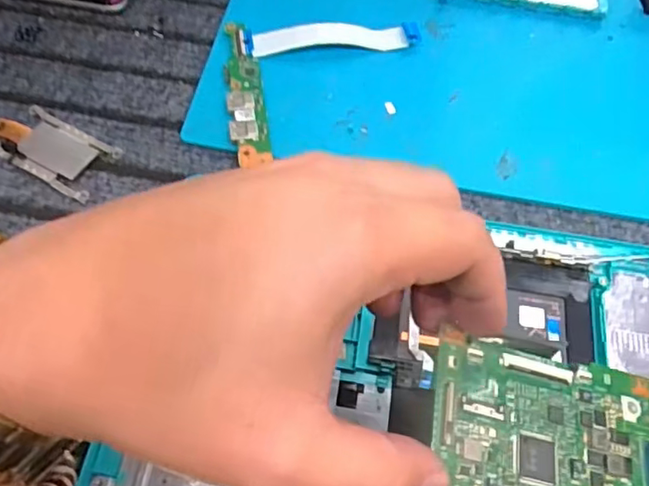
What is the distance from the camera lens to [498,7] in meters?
0.400

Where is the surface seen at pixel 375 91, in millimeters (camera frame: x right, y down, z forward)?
(31, -91, 358)

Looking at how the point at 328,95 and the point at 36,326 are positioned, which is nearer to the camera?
the point at 36,326

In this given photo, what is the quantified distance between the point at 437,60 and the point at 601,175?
12.0cm

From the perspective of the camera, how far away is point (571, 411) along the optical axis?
0.216 metres

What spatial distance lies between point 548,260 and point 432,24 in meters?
0.179

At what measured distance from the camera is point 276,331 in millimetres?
146

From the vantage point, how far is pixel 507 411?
208 millimetres

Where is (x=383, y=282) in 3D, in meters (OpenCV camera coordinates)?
(0.016, 0.011, 0.162)

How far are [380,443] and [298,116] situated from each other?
21.8 centimetres

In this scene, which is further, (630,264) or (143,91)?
(143,91)

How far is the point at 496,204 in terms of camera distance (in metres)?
0.324

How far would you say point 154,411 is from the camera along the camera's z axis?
145 millimetres

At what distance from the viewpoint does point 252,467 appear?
0.487 feet

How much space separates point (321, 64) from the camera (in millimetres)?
366

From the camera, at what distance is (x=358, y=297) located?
6.21 inches

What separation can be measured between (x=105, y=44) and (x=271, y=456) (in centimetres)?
30.6

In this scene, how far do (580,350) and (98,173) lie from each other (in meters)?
0.260

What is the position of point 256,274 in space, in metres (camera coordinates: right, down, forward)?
(-0.017, 0.008, 0.149)

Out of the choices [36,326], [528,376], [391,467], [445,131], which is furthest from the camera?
[445,131]

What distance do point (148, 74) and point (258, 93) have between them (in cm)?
7.1

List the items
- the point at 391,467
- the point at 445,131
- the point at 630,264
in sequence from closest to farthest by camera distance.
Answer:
the point at 391,467 → the point at 630,264 → the point at 445,131

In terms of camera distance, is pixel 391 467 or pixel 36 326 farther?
pixel 391 467
